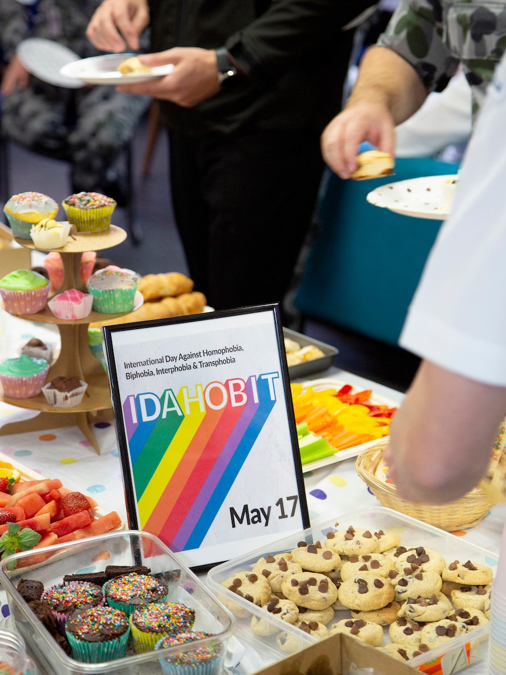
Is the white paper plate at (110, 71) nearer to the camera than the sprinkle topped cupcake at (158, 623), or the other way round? sprinkle topped cupcake
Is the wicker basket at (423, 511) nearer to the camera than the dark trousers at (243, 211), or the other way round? wicker basket
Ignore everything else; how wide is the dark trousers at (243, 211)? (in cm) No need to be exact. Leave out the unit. 39
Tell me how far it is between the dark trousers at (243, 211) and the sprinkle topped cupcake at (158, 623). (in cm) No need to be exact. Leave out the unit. 146
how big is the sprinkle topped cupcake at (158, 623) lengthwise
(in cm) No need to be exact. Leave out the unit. 8
